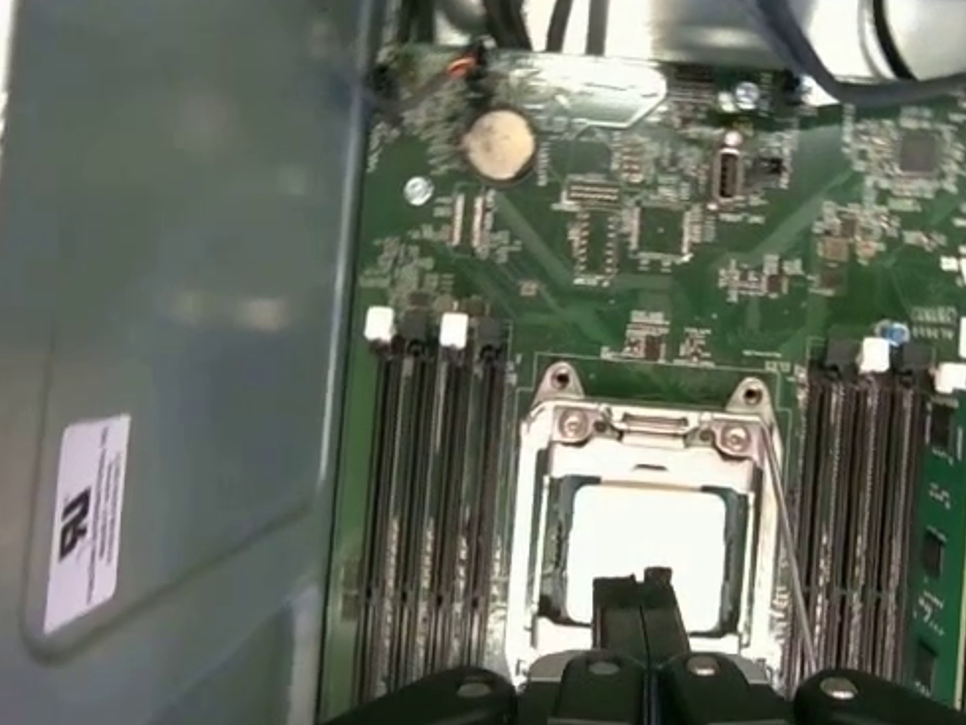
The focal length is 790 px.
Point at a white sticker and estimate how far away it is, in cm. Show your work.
Pixel: (91, 449)
Edge pixels: (78, 618), (96, 421)
Span in pixels = √((96 - 78)² + (618 - 421)²) = 198 px
True span ≈ 3.0 cm
Distance from the camera = focal length × true span / span in pixels = 790 × 3.0 / 198 = 12.0 cm
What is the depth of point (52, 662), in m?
0.113
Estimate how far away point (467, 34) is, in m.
0.250
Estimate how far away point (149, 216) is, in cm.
12.9
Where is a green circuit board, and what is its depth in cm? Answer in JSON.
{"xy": [698, 230], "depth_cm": 23.0}
